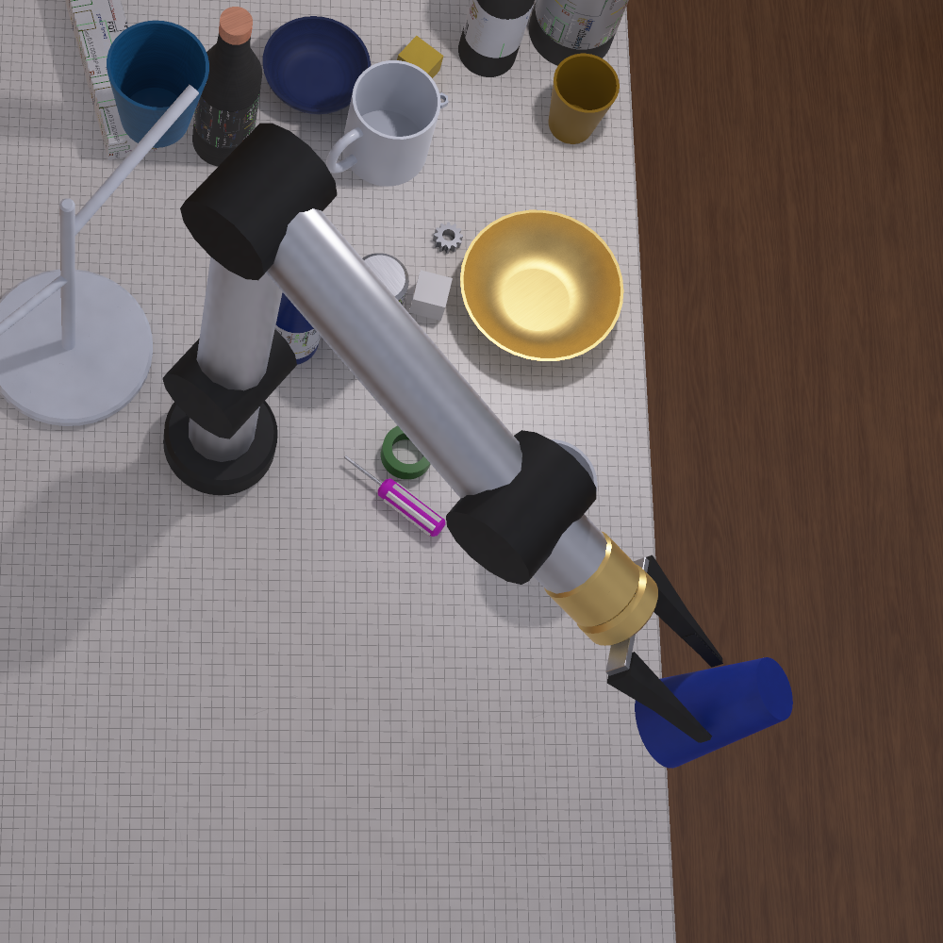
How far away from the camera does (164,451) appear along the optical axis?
2.34 meters

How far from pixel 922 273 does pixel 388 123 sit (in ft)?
3.31

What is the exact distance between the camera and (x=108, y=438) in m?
2.35

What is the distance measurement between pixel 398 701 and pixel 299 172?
629 millimetres

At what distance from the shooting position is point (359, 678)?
2302 mm

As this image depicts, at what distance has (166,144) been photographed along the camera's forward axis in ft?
7.35

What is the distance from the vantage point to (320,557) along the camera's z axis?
2337 mm

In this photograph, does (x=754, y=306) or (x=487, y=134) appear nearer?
(x=487, y=134)

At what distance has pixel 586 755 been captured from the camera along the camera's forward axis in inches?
90.87

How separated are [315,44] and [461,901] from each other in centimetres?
87.3

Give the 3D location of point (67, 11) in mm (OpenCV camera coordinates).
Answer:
(-405, -460, 2495)

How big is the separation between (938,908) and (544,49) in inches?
44.91

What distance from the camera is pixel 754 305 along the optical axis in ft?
10.49

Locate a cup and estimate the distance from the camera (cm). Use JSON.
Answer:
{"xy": [581, 96], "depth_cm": 252.5}

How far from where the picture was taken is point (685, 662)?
301.6 cm

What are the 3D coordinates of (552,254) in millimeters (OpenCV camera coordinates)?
(80, -216, 2472)

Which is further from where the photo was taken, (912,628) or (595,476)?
(912,628)

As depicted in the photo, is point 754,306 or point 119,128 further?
point 754,306
